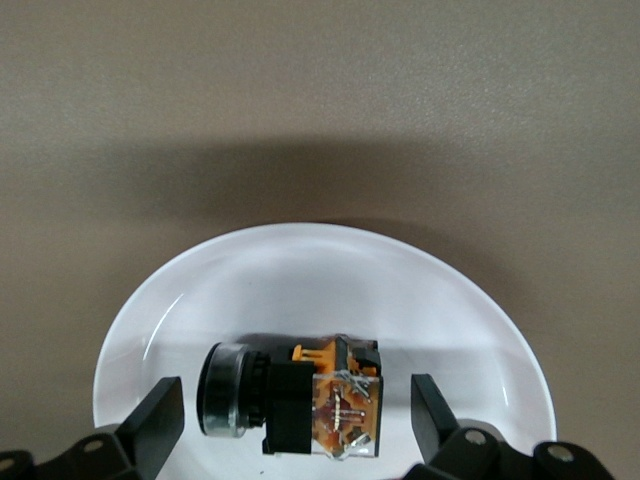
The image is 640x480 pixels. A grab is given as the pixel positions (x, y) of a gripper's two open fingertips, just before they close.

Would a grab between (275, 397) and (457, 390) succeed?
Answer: No

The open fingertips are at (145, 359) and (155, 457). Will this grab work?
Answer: No

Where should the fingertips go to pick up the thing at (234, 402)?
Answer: [[285, 299], [285, 470]]

